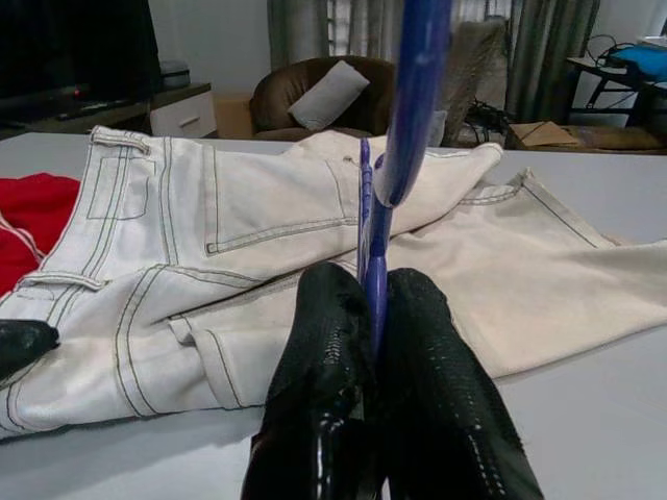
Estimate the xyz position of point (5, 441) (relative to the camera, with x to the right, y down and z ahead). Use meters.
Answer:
(-0.166, 0.098, 0.212)

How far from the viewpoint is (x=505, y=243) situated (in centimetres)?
37.2

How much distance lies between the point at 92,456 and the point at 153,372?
4.8 cm

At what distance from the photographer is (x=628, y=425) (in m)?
0.217

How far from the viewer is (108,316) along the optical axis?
0.253 m

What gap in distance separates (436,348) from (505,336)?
0.728ft

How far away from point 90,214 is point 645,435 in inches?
15.57

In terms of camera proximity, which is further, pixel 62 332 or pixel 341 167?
pixel 341 167

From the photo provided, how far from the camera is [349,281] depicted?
82 mm

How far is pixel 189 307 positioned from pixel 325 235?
12.0 cm

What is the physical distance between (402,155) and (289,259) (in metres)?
0.255

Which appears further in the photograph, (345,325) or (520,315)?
(520,315)

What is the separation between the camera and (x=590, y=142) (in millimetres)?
1323

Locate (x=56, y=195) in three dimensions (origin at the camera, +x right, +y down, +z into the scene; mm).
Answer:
(-262, -49, 394)

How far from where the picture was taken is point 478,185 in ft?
1.553

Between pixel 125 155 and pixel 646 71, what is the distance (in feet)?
4.958

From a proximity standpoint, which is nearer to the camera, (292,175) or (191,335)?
(191,335)

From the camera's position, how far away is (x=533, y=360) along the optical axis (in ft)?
0.825

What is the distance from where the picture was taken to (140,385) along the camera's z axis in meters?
0.204

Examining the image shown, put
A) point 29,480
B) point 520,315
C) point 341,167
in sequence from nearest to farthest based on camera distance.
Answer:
1. point 29,480
2. point 520,315
3. point 341,167

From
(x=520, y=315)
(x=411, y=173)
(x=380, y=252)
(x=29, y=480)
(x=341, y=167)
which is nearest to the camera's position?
(x=411, y=173)

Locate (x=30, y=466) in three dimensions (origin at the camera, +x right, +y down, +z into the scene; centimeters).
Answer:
(-14.5, 10.4, 20.1)

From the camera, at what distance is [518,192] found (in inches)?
16.99
